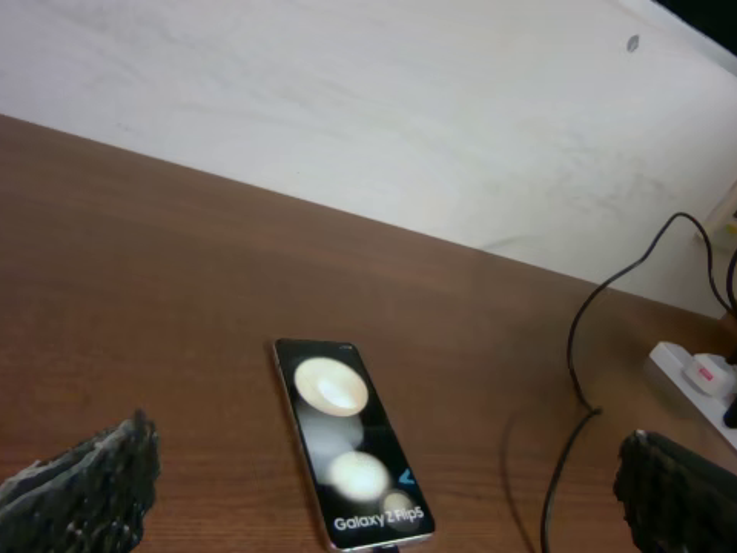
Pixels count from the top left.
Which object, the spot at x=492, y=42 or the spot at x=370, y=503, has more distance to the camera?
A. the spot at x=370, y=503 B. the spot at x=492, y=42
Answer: B
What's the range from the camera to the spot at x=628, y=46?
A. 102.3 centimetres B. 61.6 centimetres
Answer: B
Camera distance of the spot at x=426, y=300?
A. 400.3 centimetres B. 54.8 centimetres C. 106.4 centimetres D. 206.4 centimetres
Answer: B
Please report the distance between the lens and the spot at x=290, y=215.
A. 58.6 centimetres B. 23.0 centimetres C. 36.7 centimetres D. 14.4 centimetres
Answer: A
